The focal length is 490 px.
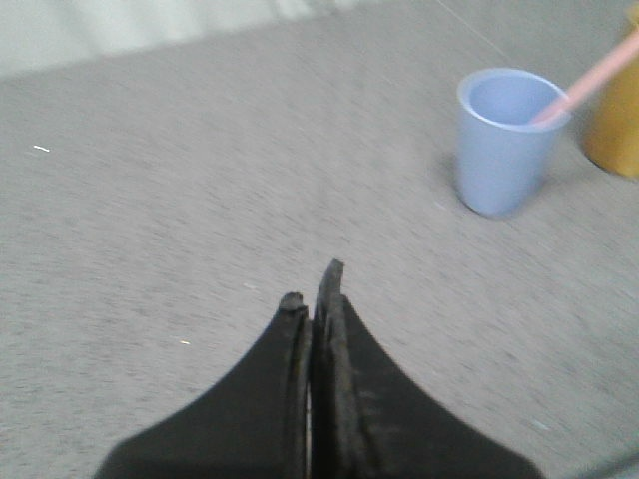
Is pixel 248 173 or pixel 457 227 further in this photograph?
pixel 248 173

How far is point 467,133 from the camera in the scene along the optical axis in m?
0.390

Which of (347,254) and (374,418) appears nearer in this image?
(374,418)

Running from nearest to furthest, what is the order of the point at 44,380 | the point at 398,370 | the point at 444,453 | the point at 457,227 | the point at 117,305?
the point at 444,453, the point at 398,370, the point at 44,380, the point at 117,305, the point at 457,227

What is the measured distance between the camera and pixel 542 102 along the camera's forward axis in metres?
0.401

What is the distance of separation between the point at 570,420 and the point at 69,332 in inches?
14.34

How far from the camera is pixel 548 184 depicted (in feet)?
1.533

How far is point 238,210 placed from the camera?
18.45 inches

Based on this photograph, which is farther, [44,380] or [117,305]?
[117,305]

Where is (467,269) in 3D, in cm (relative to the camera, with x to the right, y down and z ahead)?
(12.1, 4.3, 40.3)

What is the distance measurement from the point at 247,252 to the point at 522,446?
0.253 m

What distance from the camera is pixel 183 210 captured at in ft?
1.552

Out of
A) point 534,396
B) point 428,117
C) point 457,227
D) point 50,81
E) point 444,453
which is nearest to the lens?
point 444,453

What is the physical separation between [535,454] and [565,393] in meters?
0.049

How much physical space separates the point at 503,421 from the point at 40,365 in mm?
330

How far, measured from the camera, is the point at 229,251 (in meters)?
0.433

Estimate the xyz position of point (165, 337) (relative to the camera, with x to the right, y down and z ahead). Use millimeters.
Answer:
(-119, 92, 376)

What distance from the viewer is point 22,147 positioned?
0.557m

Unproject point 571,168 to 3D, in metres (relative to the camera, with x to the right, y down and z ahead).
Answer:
(0.245, -0.048, 0.481)

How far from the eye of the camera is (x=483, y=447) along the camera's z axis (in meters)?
0.063

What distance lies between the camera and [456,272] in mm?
402

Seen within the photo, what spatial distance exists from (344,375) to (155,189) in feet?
1.481

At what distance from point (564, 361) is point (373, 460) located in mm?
335
